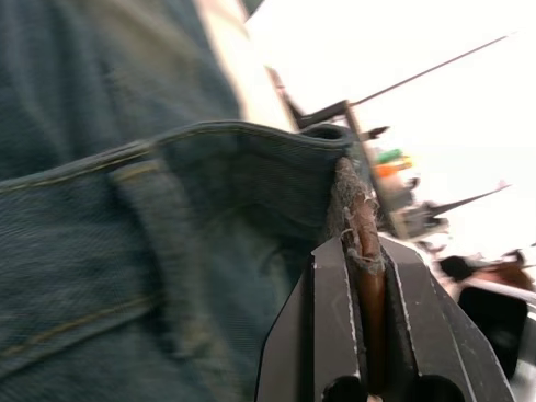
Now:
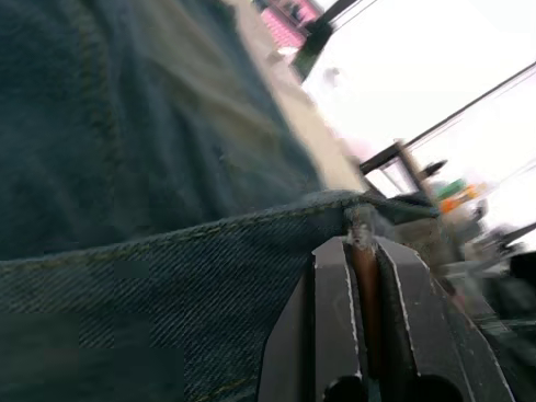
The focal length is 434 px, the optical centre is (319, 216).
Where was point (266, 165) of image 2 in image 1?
[172, 92]
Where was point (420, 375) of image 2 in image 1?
on the gripper
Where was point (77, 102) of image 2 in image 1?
out of view
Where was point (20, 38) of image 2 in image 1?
out of view
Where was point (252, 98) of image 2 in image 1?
[171, 11]
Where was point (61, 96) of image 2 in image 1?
out of view
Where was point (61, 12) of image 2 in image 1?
out of view
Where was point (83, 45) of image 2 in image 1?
out of view
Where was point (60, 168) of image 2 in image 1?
out of view
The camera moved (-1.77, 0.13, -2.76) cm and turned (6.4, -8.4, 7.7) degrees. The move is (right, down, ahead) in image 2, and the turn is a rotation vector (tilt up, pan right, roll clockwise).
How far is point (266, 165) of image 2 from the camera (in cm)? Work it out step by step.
In image 1: (172, 92)
Lens distortion: small
Corrected for the turn = (172, 92) rotated by (-6.4, 8.4, -7.7) degrees = (231, 162)
Shift in x = 231 - 266 = -35 px
Pixels from centre = 231 - 319 = -88 px
Depth = (focal length * move right - pixels from centre * move ahead) / shift = (434 * (-1.77) - (-88) * (-2.76)) / (-35) = (-768.18 - 242.88) / (-35) = -1011.06 / (-35) = 28.9 cm
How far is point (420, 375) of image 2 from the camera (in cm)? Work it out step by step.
In image 1: it moves with the camera, so can't triangulate
Estimated depth ~ 5.9 cm
